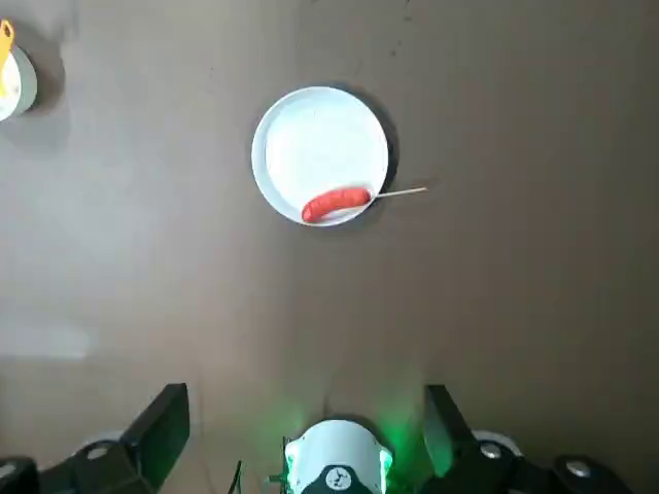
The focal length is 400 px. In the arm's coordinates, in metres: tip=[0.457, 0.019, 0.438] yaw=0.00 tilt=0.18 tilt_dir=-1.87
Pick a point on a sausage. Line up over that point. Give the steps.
Sausage: pixel (337, 200)
Spot straight below the gripper: (340, 204)
Offset right in the picture ≈ -0.005 m
Offset up in the picture ≈ 0.007 m
Picture right, in the arm's axes = (cos(yaw), sin(yaw)) = (cos(0.00), sin(0.00)) = (1.000, 0.000)
Picture up, in the arm's axes = (-sin(yaw), cos(yaw)) = (0.000, 1.000)
Move = offset right * picture right + offset up * picture up = -0.005 * (1.000, 0.000) + 0.007 * (0.000, 1.000) = (-0.005, 0.007) m
New position = tip + move = (0.457, 0.019) + (-0.005, 0.007) = (0.452, 0.026) m
Length of the move = sqrt((-0.005)^2 + 0.007^2) = 0.009 m
Lined up to begin with (within 0.02 m)? 0.009 < 0.02, so yes
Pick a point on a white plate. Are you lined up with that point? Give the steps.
White plate: pixel (319, 143)
Spot straight below the gripper: (340, 204)
Offset right in the picture ≈ -0.029 m
Offset up in the picture ≈ 0.081 m
Picture right, in the arm's axes = (cos(yaw), sin(yaw)) = (cos(0.00), sin(0.00)) = (1.000, 0.000)
Picture up, in the arm's axes = (-sin(yaw), cos(yaw)) = (0.000, 1.000)
Move = offset right * picture right + offset up * picture up = -0.029 * (1.000, 0.000) + 0.081 * (0.000, 1.000) = (-0.029, 0.081) m
New position = tip + move = (0.457, 0.019) + (-0.029, 0.081) = (0.428, 0.100) m
Length of the move = sqrt((-0.029)^2 + 0.081^2) = 0.086 m
Lined up (within 0.02 m)? 0.086 >= 0.02, so no
